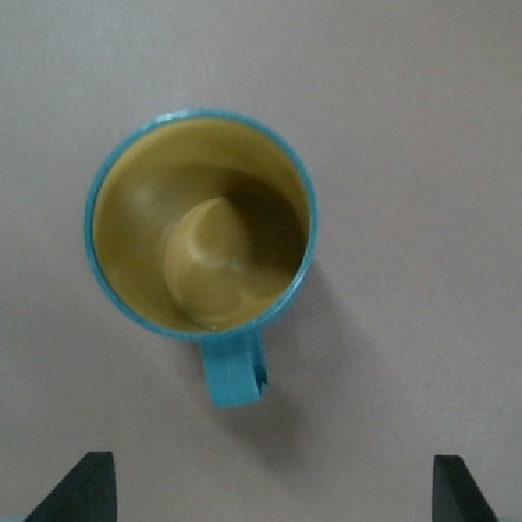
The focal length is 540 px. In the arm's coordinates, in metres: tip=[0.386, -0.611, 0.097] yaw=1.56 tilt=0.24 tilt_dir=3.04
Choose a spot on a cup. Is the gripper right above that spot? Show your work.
Cup: at (201, 226)
Spot straight below the gripper: (283, 439)
Offset right in the image ≈ -0.042 m
Offset up in the image ≈ 0.109 m
Image right, in the arm's axes = (cos(yaw), sin(yaw)) = (cos(1.56), sin(1.56)) = (0.011, 1.000)
Image up, in the arm's axes = (-sin(yaw), cos(yaw)) = (-1.000, 0.011)
Move = offset right * image right + offset up * image up = -0.042 * (0.011, 1.000) + 0.109 * (-1.000, 0.011) = (-0.109, -0.041) m
New position = tip + move = (0.386, -0.611) + (-0.109, -0.041) = (0.277, -0.652) m
Distance to move = sqrt((-0.109)^2 + (-0.041)^2) = 0.116 m
Lined up (within 0.02 m)? 0.116 >= 0.02, so no
